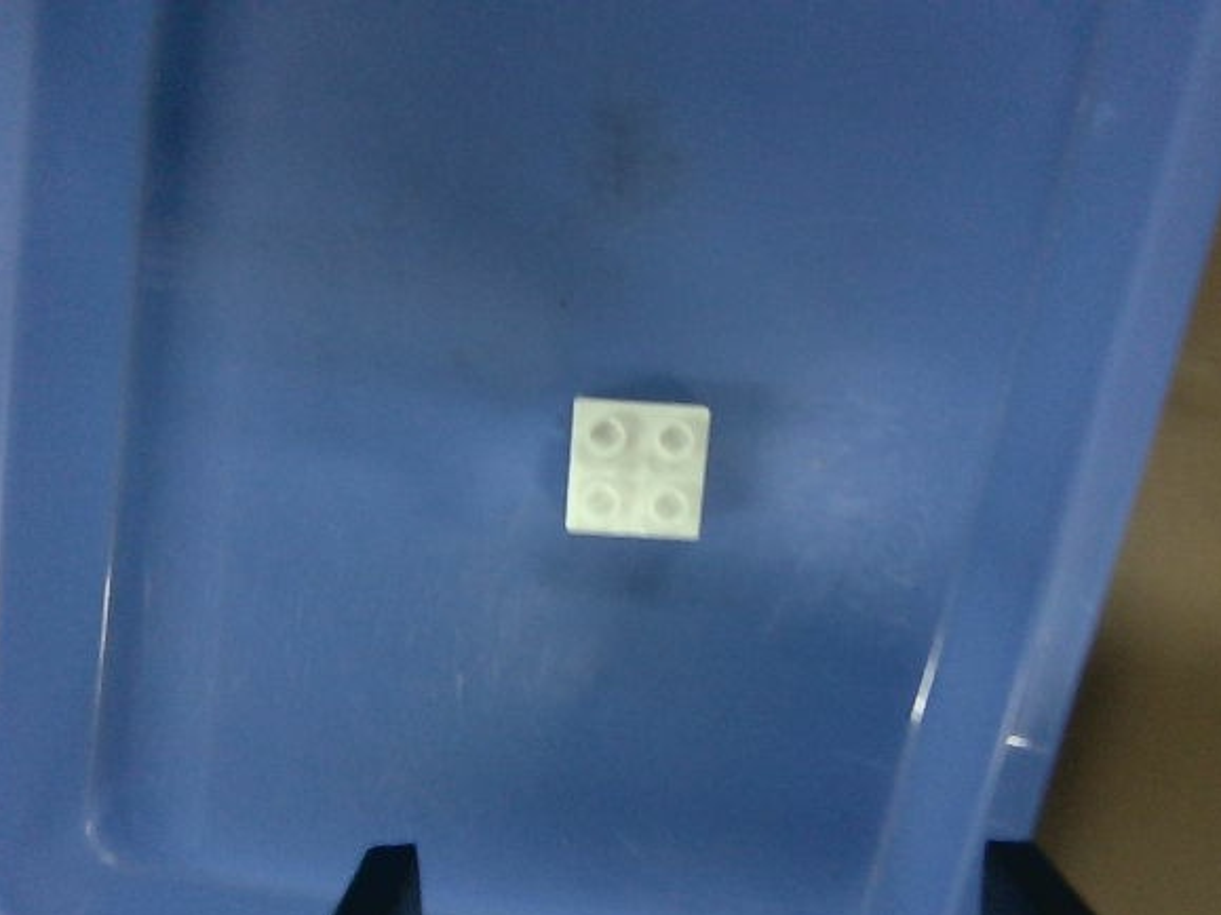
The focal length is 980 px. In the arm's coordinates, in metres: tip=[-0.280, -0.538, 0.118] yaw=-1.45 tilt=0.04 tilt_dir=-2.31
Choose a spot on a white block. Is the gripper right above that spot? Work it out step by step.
White block: at (640, 454)
Where the gripper would land: (665, 647)
Error right in the image ~ -0.007 m
Error up in the image ~ 0.058 m
Image right, in the arm's axes = (cos(yaw), sin(yaw)) = (cos(-1.45), sin(-1.45)) = (0.121, -0.993)
Image up, in the arm's axes = (-sin(yaw), cos(yaw)) = (0.993, 0.121)
Move = error right * image right + error up * image up = -0.007 * (0.121, -0.993) + 0.058 * (0.993, 0.121) = (0.057, 0.014) m
New position = tip + move = (-0.280, -0.538) + (0.057, 0.014) = (-0.223, -0.524) m
Length of the move = sqrt(0.057**2 + 0.014**2) = 0.059 m
Lined up (within 0.02 m)? 0.059 >= 0.02, so no
